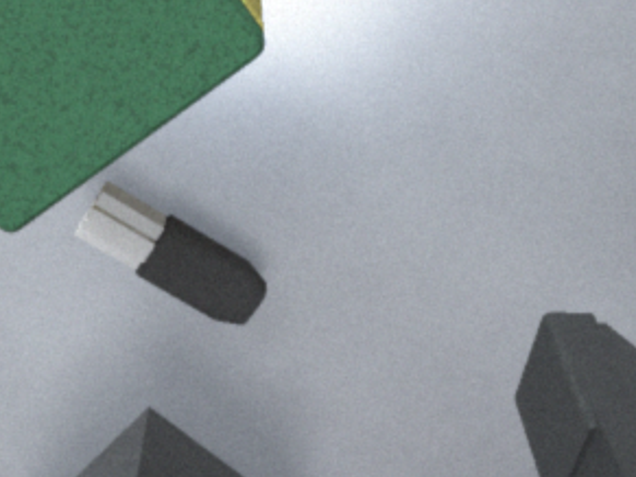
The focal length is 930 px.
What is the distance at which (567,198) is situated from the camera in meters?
0.20

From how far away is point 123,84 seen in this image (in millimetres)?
147

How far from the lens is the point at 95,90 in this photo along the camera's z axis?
147mm

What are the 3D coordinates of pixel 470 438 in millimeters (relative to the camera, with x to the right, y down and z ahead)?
(36, 48, 229)

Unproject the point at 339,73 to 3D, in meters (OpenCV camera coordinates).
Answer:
(0.004, -0.033, 0.190)

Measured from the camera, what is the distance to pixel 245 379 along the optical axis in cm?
21.8

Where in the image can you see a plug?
[173, 257]

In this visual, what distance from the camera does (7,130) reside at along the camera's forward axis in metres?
0.15

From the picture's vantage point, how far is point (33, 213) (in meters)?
0.15

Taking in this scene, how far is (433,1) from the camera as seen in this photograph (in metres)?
0.19

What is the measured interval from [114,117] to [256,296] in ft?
0.20

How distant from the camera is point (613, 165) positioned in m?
0.20
